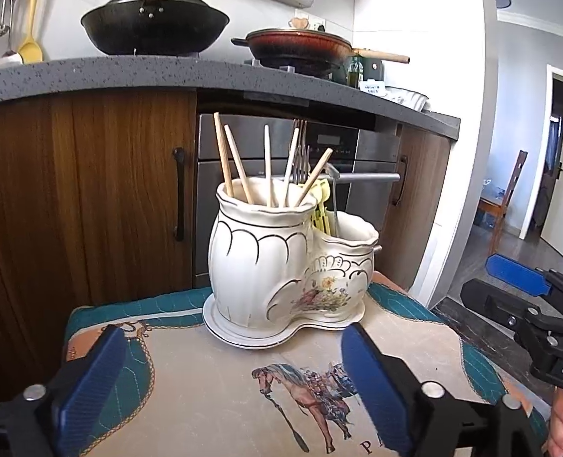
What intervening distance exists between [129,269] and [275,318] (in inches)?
11.94

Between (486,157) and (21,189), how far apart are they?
1.511m

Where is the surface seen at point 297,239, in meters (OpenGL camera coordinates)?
(0.013, -0.009, -0.245)

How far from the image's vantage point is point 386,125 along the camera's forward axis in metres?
0.821

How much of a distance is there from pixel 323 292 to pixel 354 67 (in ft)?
3.504

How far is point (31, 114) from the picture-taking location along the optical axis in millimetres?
277

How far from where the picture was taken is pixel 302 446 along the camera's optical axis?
7.70 inches

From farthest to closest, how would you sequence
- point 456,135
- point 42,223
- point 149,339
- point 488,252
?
point 488,252 → point 456,135 → point 42,223 → point 149,339

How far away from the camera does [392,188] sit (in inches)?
33.82

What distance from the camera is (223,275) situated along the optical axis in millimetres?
251

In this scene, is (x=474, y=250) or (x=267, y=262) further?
(x=474, y=250)

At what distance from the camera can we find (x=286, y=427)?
211 mm

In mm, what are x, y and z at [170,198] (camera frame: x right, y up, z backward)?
(-171, 48, -458)

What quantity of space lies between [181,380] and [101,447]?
3.79 inches

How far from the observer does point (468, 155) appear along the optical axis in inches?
39.76

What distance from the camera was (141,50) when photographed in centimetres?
53.4

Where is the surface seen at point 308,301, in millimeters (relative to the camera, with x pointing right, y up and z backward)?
(26, -69, -286)

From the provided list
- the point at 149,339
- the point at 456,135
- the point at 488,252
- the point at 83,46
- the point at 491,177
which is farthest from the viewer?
the point at 491,177

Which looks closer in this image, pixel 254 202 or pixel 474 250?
pixel 254 202

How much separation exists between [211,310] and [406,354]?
0.731 feet

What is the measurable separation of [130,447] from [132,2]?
26.78 inches

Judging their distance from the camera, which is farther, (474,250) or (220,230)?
(474,250)

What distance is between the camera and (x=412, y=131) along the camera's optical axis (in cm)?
83.7
